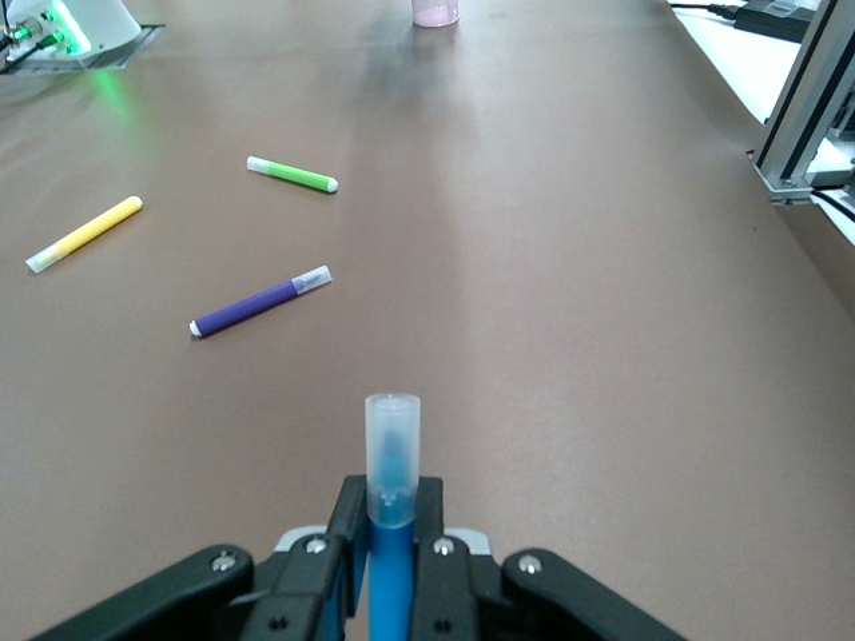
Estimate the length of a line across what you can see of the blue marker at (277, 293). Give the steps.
Real span ≈ 13.1 cm
Endpoints: (192, 331), (329, 272)
Apparent span = √((329 − 192)² + (331 − 272)²) = 149 px
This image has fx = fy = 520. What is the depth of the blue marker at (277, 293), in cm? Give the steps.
Depth = focal length × real span / apparent span = 520 × 13.1 / 149 = 45.7 cm
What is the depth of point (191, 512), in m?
0.352
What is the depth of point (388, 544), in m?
0.142
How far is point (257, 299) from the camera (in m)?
0.467
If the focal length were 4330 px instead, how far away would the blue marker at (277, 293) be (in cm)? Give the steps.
Depth = focal length × real span / apparent span = 4330 × 13.1 / 149 = 380.7 cm
